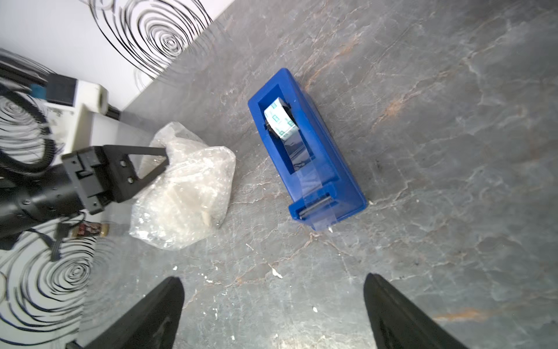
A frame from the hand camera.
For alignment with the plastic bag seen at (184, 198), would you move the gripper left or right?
Hmm, left.
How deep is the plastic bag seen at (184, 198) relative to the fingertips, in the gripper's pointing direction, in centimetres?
14.6 cm in the pointing direction.
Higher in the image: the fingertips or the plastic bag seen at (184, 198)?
The plastic bag seen at (184, 198) is higher in the image.
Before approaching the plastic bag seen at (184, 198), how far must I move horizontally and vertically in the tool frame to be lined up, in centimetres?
It's 11.5 cm to the left and 4.9 cm down in the gripper's frame.
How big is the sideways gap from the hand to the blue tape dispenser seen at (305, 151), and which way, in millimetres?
It comes to 29 mm to the right.
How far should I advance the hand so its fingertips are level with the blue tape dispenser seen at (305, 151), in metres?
Close to 0.115 m.
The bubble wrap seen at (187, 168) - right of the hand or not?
no
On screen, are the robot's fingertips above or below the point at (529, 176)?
The robot's fingertips appear below the point at (529, 176) in the photo.
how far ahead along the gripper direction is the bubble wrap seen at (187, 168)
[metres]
Around 0.143 m to go.
